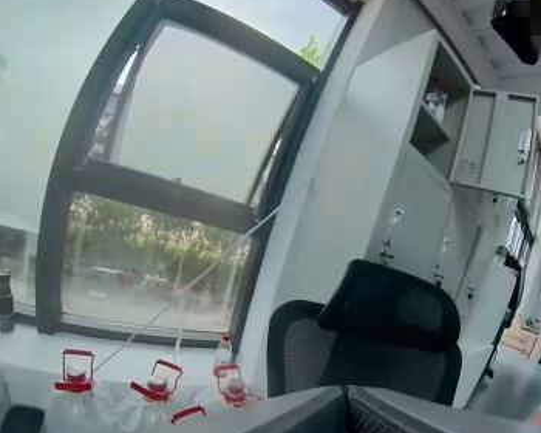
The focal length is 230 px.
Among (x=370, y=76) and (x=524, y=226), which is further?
(x=524, y=226)

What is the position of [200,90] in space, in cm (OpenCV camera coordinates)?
(-36.4, -61.9, 117.8)

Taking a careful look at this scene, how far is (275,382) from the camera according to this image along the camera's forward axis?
43.8cm

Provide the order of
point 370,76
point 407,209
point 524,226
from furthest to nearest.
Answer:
point 524,226, point 370,76, point 407,209

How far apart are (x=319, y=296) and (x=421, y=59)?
0.804 metres

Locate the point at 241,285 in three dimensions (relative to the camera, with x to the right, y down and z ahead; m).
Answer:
(-0.163, 0.361, 1.257)

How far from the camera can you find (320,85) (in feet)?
4.048

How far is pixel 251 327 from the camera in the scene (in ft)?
3.573

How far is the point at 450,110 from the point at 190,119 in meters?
1.152

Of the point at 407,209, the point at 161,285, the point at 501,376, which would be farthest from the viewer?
the point at 501,376

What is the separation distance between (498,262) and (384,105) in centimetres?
110.6

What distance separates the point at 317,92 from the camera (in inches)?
48.56

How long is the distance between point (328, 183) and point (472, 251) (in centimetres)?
69.6

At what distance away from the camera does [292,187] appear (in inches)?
43.51

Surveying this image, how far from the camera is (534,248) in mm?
3240

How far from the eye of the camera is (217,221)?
1169 mm

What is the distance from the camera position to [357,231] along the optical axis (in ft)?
1.932

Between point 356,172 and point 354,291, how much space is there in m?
0.382

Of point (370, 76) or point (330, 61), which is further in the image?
point (330, 61)

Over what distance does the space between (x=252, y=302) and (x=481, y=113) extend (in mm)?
1302

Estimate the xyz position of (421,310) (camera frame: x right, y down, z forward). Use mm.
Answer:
(353, 217, 448)

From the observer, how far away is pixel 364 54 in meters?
1.006

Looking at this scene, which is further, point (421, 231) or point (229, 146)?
point (229, 146)
